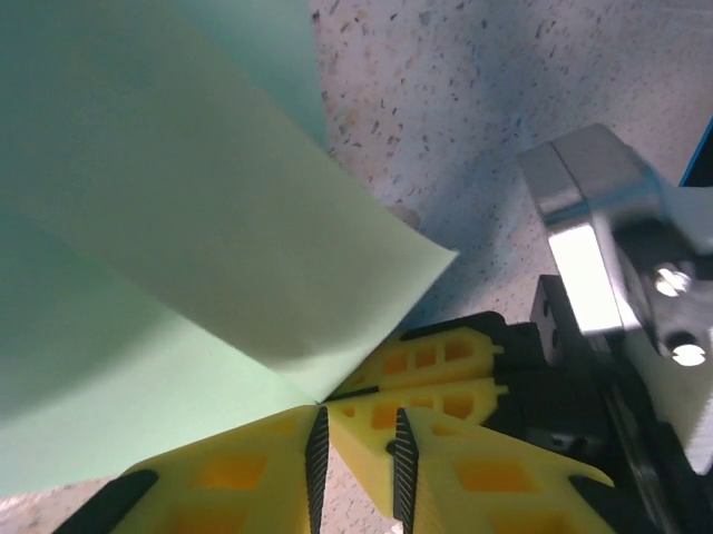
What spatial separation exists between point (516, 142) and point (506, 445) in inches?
5.33

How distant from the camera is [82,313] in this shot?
0.275ft

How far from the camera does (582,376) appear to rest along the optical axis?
12.5 centimetres

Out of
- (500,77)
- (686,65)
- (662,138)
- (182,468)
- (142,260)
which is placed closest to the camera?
(182,468)

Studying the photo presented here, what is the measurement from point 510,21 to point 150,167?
120 millimetres

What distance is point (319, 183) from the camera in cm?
10.8

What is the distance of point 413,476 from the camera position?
72mm

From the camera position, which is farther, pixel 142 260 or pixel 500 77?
pixel 500 77

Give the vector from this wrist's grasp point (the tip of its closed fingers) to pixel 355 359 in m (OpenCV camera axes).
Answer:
(-0.001, -0.003, 0.051)

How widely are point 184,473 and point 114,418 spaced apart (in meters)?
0.05

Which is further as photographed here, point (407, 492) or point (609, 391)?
point (609, 391)

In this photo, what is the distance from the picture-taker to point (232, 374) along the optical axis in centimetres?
11.9

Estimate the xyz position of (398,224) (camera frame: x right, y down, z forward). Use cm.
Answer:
(1.3, -1.3, 13.3)

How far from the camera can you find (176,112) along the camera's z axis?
0.08 metres

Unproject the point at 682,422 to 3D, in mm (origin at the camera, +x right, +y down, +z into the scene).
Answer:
(82, 39, 108)

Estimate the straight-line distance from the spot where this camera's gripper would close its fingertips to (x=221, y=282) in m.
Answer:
0.04

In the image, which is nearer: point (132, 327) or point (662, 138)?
point (132, 327)

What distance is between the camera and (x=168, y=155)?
8.2 cm

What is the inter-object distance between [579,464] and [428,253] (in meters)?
0.09

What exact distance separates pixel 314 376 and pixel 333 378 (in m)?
0.01

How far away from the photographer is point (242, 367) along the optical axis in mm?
121

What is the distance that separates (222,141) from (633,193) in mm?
82

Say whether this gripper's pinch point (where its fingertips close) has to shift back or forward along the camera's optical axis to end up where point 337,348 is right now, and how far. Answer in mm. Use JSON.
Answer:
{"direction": "forward", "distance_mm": 41}

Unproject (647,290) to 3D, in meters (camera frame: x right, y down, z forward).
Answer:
(0.058, 0.005, 0.085)

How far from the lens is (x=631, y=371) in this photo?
5.06 inches

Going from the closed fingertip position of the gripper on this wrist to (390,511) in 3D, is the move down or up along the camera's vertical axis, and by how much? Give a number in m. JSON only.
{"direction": "down", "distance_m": 0.045}

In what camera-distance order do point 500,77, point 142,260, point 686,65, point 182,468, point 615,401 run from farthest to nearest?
point 686,65
point 500,77
point 615,401
point 142,260
point 182,468
